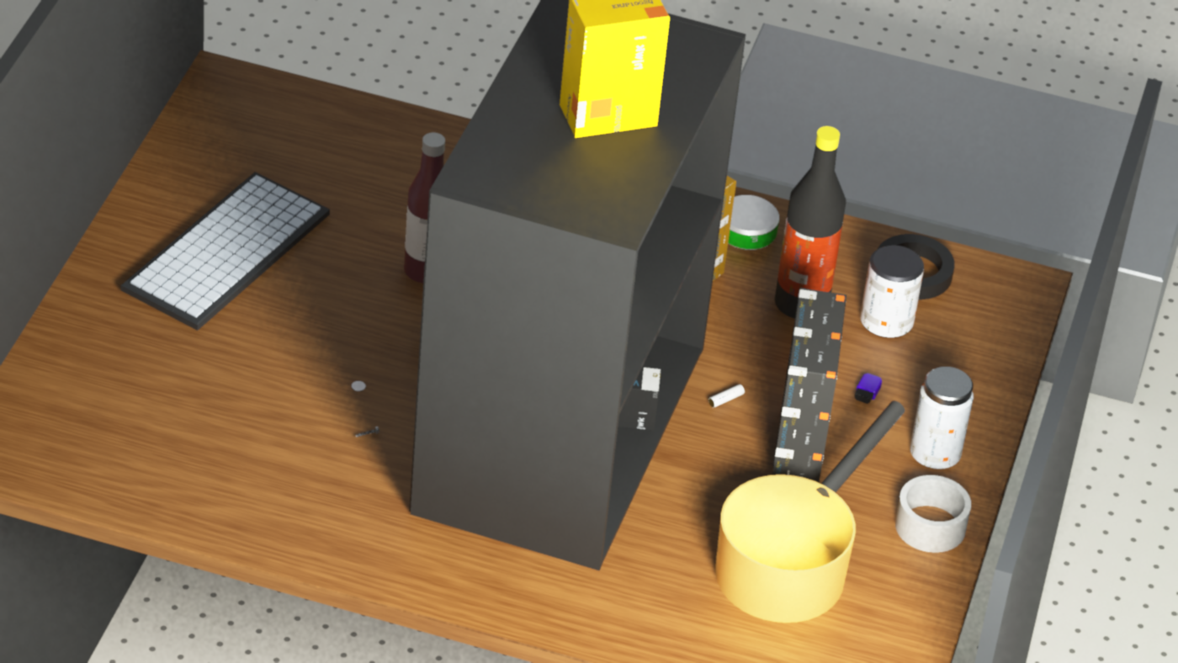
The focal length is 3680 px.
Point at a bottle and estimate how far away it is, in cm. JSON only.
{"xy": [812, 227], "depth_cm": 493.4}
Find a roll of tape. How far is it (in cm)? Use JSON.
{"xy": [927, 529], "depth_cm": 471.3}
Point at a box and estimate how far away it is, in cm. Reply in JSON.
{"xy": [809, 384], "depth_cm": 466.8}
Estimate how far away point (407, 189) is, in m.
5.18
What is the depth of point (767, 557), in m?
4.70
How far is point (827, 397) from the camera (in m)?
4.68
